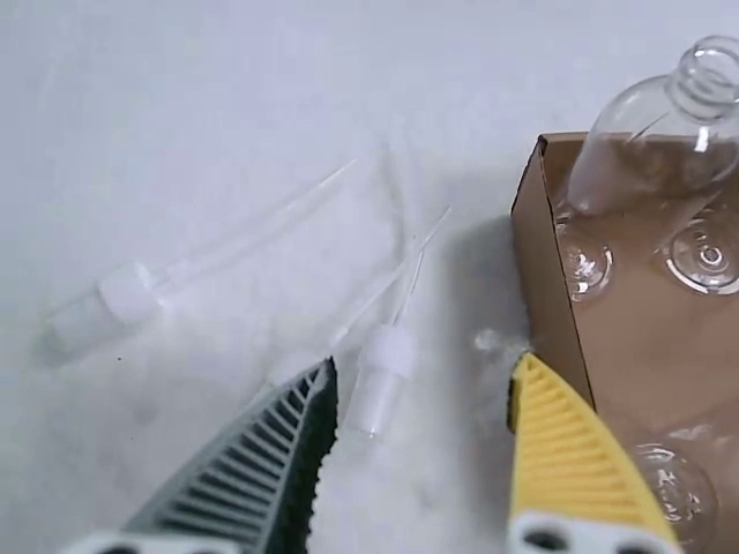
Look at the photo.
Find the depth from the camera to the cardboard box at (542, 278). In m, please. 0.197
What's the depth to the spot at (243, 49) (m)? 0.287
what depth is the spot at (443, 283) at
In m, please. 0.222
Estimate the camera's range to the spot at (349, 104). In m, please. 0.268
